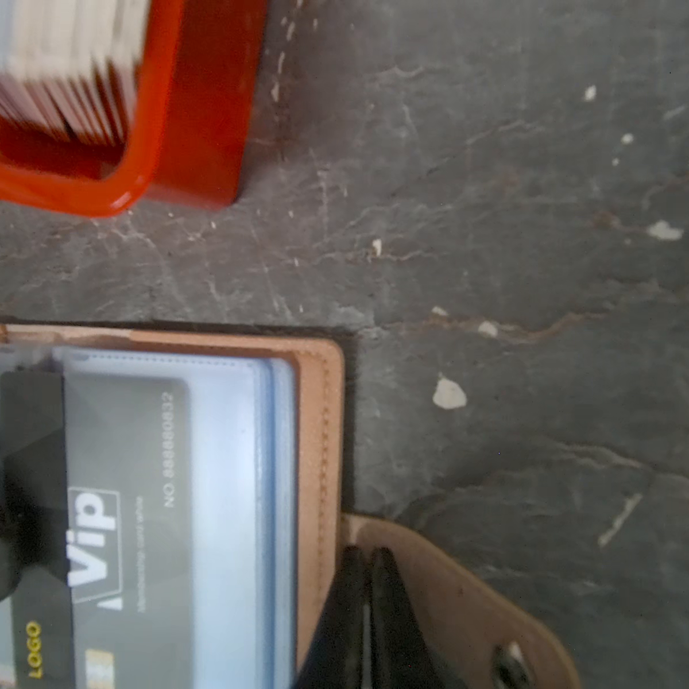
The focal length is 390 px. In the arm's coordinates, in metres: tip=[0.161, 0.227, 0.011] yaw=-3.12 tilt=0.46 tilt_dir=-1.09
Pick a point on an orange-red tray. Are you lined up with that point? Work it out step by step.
Orange-red tray: at (197, 120)
Spot straight below the gripper: (367, 556)
Error right in the image ≈ -0.026 m
Error up in the image ≈ 0.092 m
Image right, in the arm's axes = (cos(yaw), sin(yaw)) = (cos(-3.12), sin(-3.12)) = (-1.000, -0.022)
Image up, in the arm's axes = (-sin(yaw), cos(yaw)) = (0.022, -1.000)
Move = error right × image right + error up × image up = -0.026 × (-1.000, -0.022) + 0.092 × (0.022, -1.000) = (0.028, -0.091) m
Target = tip + move = (0.161, 0.227) + (0.028, -0.091) = (0.189, 0.136) m
Length of the move = √(0.028² + (-0.091)²) = 0.095 m
Lined up (within 0.02 m)? 0.095 ≥ 0.02, so no
